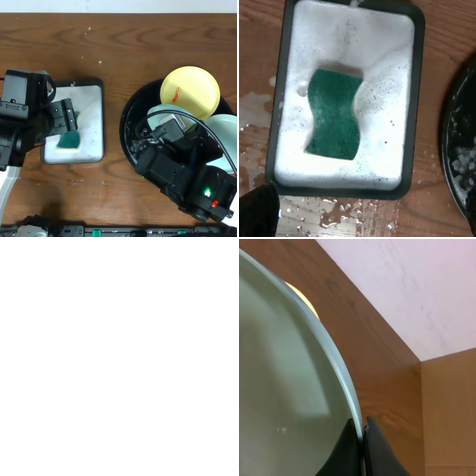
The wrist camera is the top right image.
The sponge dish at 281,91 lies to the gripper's left.
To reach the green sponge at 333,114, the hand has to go left.
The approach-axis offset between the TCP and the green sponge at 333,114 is 8.0 inches.
